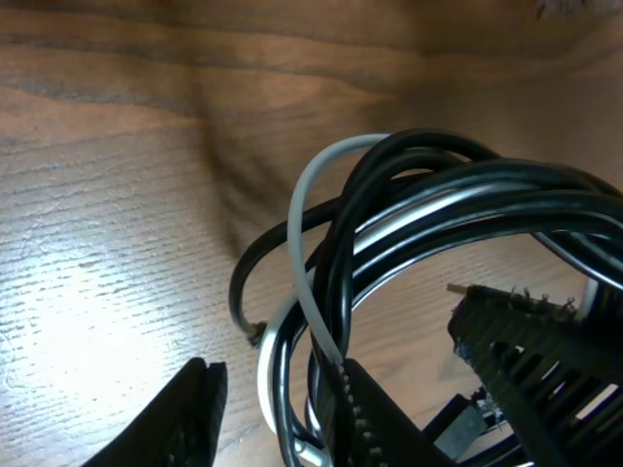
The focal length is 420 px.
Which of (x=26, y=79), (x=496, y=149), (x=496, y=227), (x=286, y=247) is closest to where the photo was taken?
(x=496, y=227)

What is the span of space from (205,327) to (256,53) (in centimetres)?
13.1

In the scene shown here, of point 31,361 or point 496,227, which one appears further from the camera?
point 31,361

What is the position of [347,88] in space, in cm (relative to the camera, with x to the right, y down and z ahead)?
(1.7, -6.9, 20.4)

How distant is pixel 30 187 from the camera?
146 mm

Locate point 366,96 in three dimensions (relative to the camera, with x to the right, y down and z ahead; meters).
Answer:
(0.027, -0.067, 0.211)

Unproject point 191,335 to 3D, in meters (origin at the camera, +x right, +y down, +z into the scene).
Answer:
(-0.060, 0.051, 0.206)

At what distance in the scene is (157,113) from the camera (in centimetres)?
16.2

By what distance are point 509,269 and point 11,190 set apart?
12.80 inches

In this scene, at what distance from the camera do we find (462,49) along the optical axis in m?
0.23

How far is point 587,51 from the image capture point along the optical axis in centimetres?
28.9

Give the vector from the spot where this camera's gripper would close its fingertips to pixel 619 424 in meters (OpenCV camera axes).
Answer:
(0.098, 0.021, 0.034)

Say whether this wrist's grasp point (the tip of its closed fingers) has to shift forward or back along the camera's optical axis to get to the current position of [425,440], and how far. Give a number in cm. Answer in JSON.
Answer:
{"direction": "back", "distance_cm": 3.2}

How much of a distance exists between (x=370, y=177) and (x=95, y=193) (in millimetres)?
112

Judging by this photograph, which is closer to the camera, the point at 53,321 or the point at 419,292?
the point at 53,321

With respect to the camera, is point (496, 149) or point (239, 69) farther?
point (496, 149)

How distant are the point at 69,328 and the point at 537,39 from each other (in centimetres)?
29.8

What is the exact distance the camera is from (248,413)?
0.24 m

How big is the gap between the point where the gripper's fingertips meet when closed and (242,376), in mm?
148

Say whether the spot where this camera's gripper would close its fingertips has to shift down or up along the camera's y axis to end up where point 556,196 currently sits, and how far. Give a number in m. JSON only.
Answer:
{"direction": "up", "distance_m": 0.043}

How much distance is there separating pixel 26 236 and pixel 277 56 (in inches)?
4.90

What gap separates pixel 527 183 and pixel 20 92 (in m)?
0.16

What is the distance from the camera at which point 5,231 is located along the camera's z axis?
0.483 ft

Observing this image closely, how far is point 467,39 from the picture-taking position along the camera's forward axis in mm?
232

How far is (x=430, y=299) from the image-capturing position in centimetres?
29.7

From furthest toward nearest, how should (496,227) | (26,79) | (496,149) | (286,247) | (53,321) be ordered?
(496,149)
(286,247)
(53,321)
(26,79)
(496,227)

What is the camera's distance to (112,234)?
16.8 cm
